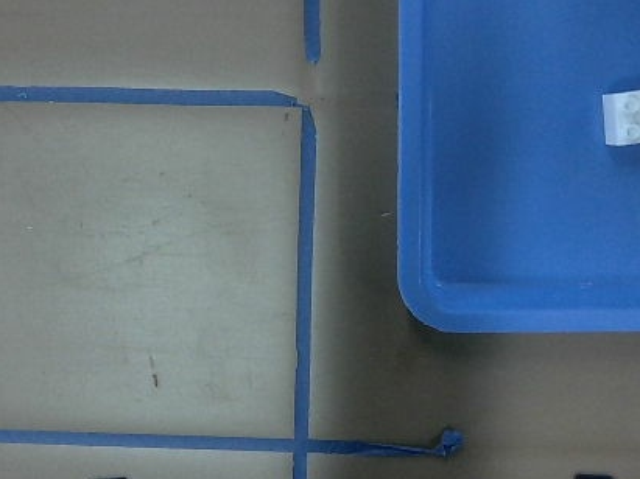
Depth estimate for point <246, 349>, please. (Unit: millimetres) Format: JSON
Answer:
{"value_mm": 498}
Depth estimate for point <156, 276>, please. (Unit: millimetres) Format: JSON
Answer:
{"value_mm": 489}
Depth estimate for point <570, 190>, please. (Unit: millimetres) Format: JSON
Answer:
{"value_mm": 475}
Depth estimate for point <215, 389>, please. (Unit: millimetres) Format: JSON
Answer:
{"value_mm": 504}
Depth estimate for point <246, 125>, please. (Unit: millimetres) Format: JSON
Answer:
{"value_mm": 471}
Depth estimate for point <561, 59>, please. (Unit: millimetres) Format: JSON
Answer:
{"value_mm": 460}
